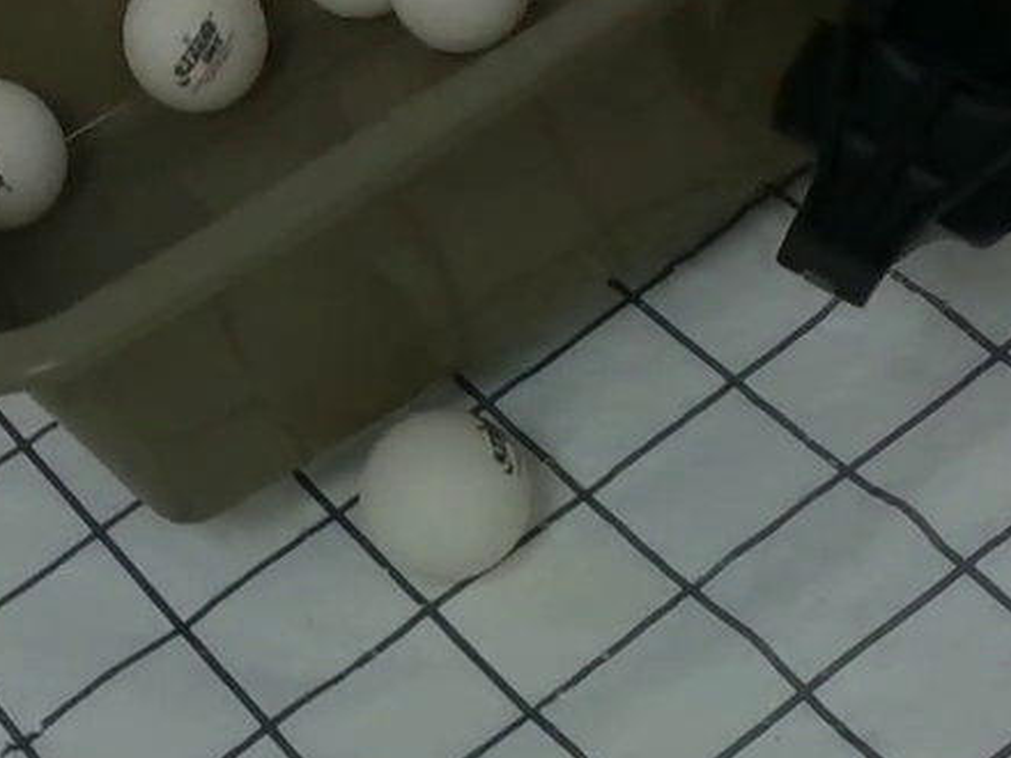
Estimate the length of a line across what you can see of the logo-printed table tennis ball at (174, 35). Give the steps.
Real size ≈ 3.8 cm
Edge pixels: (122, 35), (267, 35)
Size in pixels = 267 - 122 = 145 px
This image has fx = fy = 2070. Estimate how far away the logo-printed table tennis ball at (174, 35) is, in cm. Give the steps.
Depth = focal length · real size / size in pixels = 2070 · 3.8 / 145 = 54.2 cm
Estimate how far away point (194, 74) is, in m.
0.550
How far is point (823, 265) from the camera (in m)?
0.389
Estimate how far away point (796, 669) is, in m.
0.460
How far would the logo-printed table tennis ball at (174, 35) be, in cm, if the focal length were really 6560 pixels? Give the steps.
Depth = focal length · real size / size in pixels = 6560 · 3.8 / 145 = 171.9 cm
